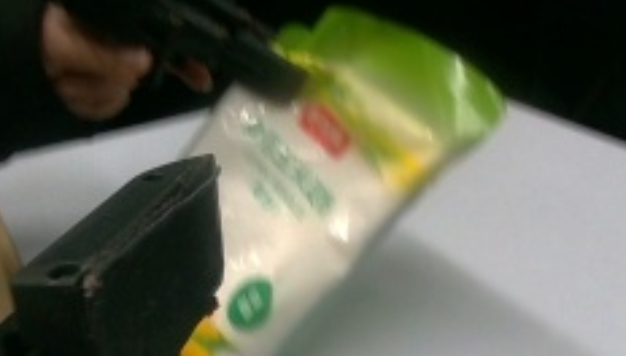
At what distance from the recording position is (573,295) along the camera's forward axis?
1.197 feet

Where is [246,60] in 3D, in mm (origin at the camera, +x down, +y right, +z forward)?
(-59, -32, 299)

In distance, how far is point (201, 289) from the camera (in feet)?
0.300

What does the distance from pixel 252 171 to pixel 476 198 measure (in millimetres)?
245

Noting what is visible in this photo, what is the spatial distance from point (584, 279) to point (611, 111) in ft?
4.985

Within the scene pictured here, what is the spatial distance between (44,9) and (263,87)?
0.362ft

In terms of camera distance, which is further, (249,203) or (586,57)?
(586,57)

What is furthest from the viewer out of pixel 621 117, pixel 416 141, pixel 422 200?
pixel 621 117

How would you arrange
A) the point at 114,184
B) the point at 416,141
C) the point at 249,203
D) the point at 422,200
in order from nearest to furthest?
the point at 416,141 → the point at 249,203 → the point at 422,200 → the point at 114,184

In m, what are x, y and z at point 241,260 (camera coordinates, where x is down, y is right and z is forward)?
(0.039, -0.032, 0.287)

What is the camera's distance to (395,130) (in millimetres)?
272

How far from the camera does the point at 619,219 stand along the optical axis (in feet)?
1.434

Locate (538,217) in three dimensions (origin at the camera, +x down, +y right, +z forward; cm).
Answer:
(3.1, 18.0, 44.8)

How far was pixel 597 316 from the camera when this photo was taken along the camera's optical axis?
345mm

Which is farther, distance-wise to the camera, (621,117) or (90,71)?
(621,117)

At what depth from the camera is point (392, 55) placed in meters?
0.282

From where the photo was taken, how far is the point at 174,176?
0.089m

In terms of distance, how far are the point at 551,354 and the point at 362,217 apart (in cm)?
14.8

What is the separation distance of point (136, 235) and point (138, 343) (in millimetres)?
13

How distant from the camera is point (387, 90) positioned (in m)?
0.280

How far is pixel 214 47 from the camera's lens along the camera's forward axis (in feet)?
0.967

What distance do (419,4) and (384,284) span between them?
4.974 ft

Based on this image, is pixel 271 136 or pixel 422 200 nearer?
pixel 271 136
